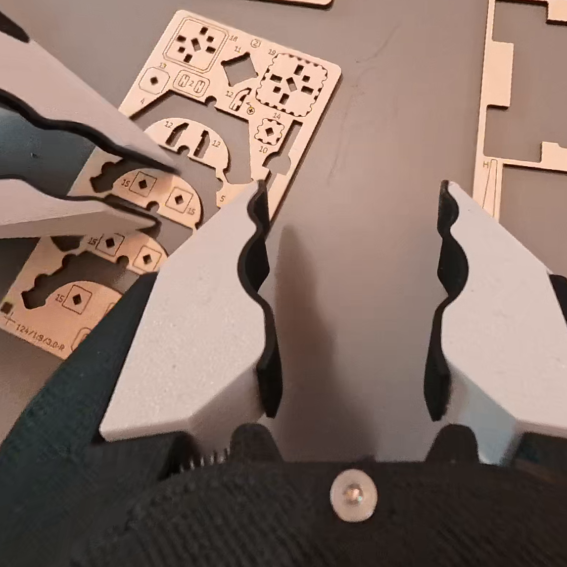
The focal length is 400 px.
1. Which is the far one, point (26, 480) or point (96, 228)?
Point (96, 228).
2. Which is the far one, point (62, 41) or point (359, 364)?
Point (62, 41).
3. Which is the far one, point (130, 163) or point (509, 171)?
Point (130, 163).
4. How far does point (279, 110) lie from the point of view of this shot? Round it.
18 cm.
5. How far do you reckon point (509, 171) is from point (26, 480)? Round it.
18 cm.
